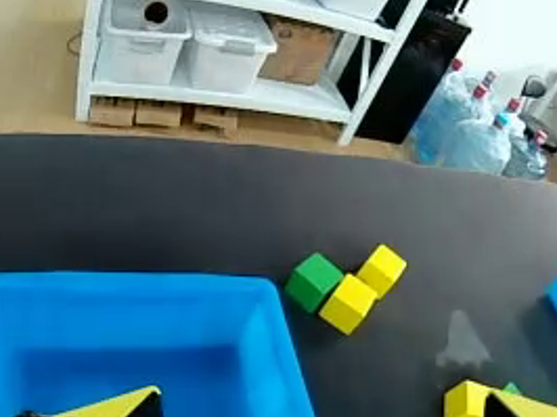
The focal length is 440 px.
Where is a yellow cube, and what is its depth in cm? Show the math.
Location: (350, 300)
Edges: (334, 324), (364, 284)
Size in the image = sqrt((364 - 334)^2 + (324 - 284)^2) = 50 px
True size ≈ 4.0 cm
Distance from the camera = focal length * true size / size in the image = 440 * 4.0 / 50 = 35.2 cm
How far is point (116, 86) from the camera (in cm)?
136.6
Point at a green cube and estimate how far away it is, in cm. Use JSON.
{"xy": [317, 277], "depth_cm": 33.9}
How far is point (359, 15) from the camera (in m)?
1.482
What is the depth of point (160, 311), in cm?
24.2
